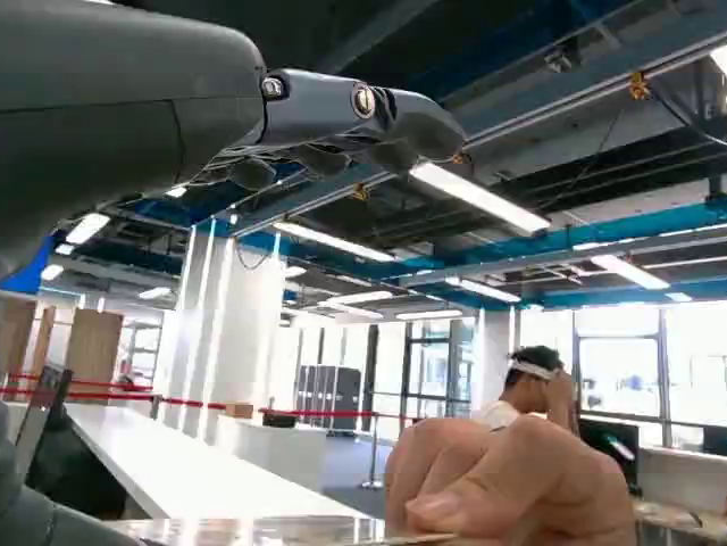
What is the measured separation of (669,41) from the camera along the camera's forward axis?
205.4 cm

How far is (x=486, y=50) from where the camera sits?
2577 mm

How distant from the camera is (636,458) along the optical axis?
7.964 ft

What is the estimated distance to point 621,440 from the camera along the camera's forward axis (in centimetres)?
241.7

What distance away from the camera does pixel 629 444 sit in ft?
7.882
